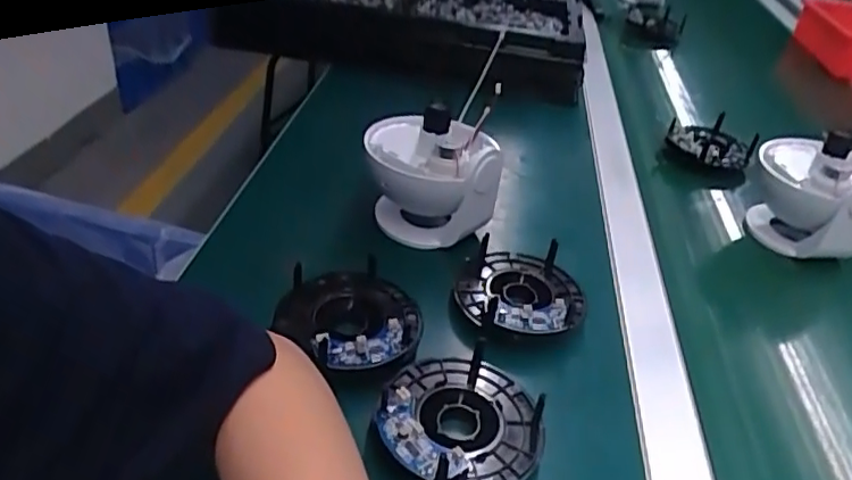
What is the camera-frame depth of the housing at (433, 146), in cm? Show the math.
Opposite edges: (504, 30), (395, 241)
True size parallel to the image plane ≈ 21.5 cm
Size in the image = sqrt((504 - 395)^2 + (241 - 30)^2) = 237 px
Focal length ≈ 640 px
Distance from the camera = focal length * true size / size in the image = 640 * 21.5 / 237 = 58.1 cm
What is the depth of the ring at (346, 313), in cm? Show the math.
Opposite edges: (272, 317), (422, 317)
True size parallel to the image plane ≈ 10.8 cm
Size in the image = 422 - 272 = 150 px
Distance from the camera = focal length * true size / size in the image = 640 * 10.8 / 150 = 46.1 cm
